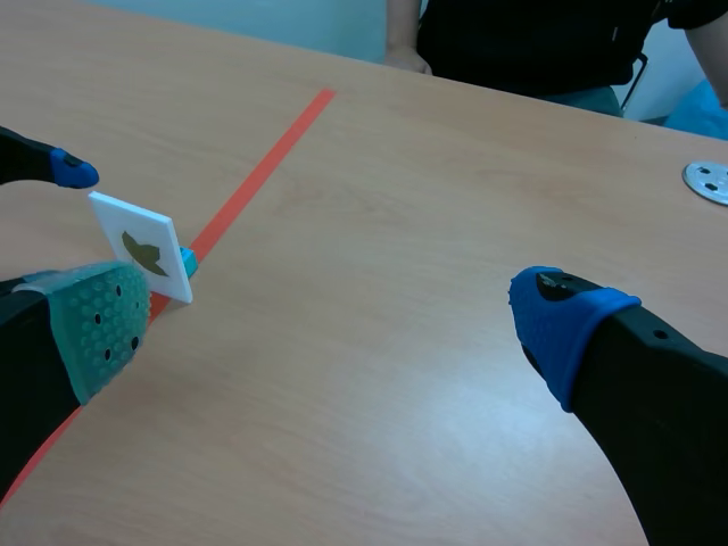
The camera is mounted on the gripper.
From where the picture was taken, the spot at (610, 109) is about 79.6 cm away.
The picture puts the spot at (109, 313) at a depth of 9.6 cm.
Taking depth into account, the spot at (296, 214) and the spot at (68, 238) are 20.9 cm apart.
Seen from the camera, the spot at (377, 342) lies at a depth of 35.3 cm.
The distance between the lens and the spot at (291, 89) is 58.1 cm.
